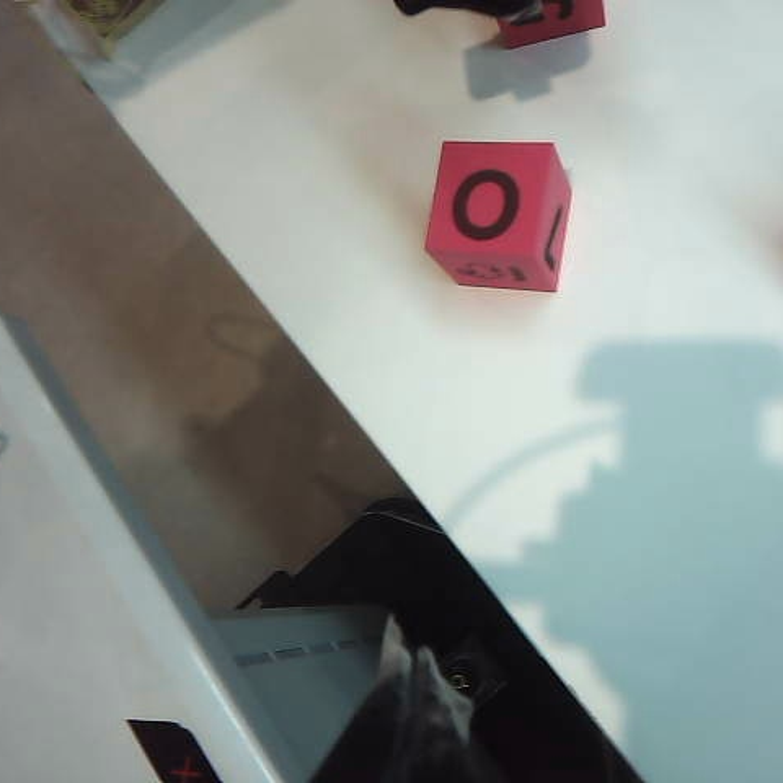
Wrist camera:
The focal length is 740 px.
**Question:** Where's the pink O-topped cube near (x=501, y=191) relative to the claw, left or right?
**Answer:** To grasp the pink O-topped cube near (x=501, y=191), the jaws have to slide right.

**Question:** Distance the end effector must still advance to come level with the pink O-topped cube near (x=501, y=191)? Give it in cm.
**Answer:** In the pointing direction, the distance still to close between the jaws and the pink O-topped cube near (x=501, y=191) is 25.0 centimeters.

